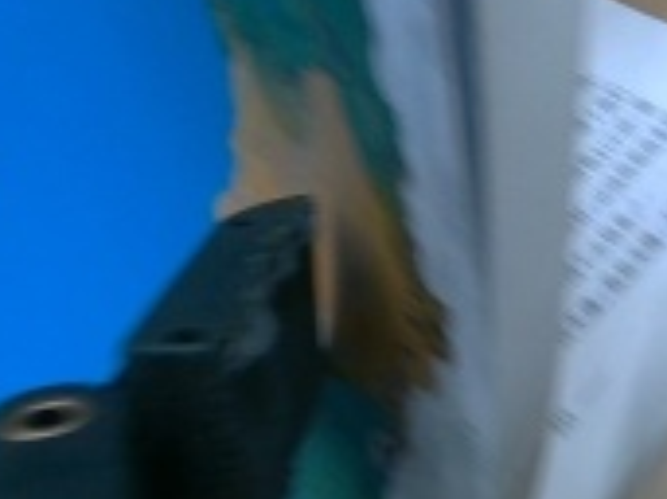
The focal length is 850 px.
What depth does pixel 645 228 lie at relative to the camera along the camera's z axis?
16.4 centimetres

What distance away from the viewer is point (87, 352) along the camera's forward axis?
18.0 cm

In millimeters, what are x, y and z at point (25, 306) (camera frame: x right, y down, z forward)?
(-63, 12, 191)

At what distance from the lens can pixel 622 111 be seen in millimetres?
182

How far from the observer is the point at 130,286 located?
7.36 inches

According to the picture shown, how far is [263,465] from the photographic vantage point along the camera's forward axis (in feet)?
0.263

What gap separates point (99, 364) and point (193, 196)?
0.138 ft

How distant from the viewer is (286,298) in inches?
3.46

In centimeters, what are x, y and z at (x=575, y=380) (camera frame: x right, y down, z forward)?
(4.5, 2.4, 15.0)

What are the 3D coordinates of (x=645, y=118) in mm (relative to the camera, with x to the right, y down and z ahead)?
(69, -29, 179)

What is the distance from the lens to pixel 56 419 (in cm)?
7.7

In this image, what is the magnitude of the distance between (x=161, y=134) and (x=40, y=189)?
3.0 cm

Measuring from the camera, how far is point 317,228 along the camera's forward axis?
107mm

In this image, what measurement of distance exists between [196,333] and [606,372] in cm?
9.6

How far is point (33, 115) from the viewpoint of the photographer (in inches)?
8.81

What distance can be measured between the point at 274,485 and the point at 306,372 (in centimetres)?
1.5
